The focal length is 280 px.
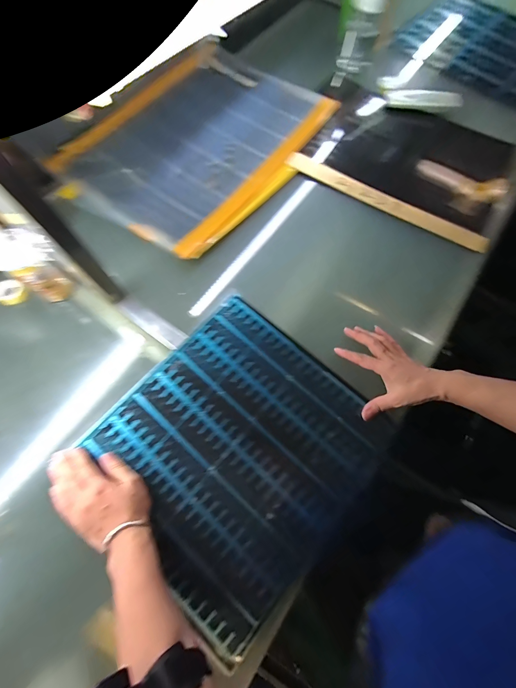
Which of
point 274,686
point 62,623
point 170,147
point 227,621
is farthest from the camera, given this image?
point 274,686

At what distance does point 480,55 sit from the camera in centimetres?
79.5

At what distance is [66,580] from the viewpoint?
0.435 metres

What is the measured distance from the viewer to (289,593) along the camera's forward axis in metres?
0.361

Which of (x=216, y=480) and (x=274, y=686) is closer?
(x=216, y=480)

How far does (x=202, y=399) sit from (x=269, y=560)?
0.238 metres

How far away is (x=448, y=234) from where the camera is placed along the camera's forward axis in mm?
560

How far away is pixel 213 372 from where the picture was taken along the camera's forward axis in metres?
0.444

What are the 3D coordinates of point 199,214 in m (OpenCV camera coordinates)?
(-0.116, -0.257, 0.545)

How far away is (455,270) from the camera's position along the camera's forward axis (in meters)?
0.551

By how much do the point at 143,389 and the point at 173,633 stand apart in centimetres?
28.6

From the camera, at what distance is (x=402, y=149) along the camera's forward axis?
0.825 metres

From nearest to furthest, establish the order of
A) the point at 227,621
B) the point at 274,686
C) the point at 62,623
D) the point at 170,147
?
the point at 227,621 < the point at 62,623 < the point at 170,147 < the point at 274,686

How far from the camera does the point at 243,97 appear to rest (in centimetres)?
67.9

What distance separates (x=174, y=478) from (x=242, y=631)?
0.204m

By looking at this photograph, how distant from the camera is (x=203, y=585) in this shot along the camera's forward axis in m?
0.357

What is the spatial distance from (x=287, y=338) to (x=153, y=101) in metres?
0.661

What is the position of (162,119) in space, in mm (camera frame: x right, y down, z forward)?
(-220, -520, 637)

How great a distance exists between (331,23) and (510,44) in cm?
53.6

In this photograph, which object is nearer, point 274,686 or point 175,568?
point 175,568

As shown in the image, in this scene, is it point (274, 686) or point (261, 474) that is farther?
point (274, 686)

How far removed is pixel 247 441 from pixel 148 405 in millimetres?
162

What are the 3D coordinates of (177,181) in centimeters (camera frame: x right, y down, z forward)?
(-16.9, -33.8, 57.4)
